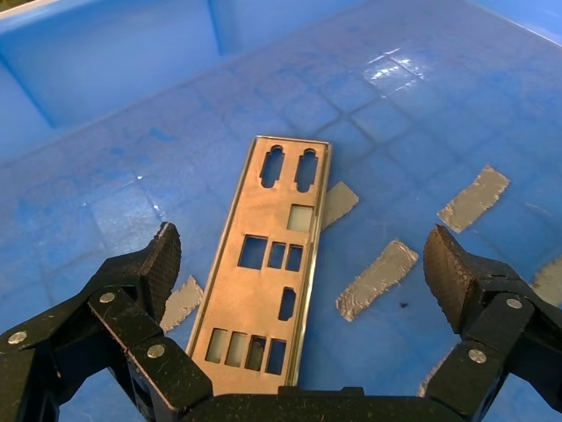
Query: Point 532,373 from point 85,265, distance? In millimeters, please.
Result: 234mm
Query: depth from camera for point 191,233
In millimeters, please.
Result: 242mm
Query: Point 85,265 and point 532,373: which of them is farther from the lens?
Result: Point 85,265
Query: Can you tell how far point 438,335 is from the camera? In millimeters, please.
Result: 194mm
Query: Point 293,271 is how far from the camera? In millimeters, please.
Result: 215mm
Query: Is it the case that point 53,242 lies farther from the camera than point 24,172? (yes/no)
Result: No
